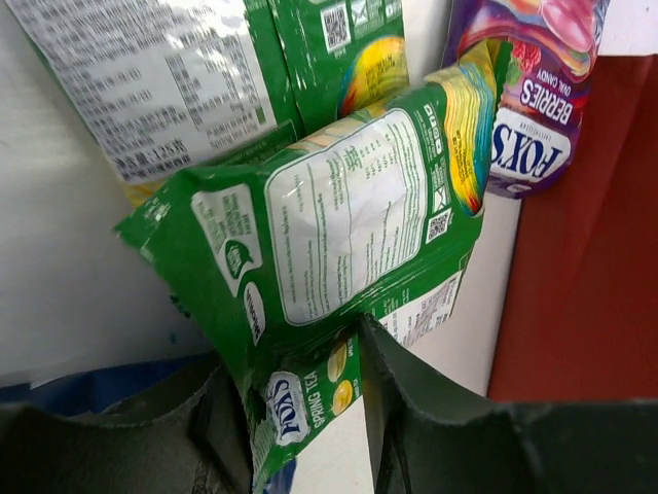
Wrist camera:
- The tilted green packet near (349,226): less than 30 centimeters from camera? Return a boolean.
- true
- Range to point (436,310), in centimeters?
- 17.3 centimeters
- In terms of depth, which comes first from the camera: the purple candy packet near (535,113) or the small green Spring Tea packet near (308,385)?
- the small green Spring Tea packet
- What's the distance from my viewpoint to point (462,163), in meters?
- 0.144 meters
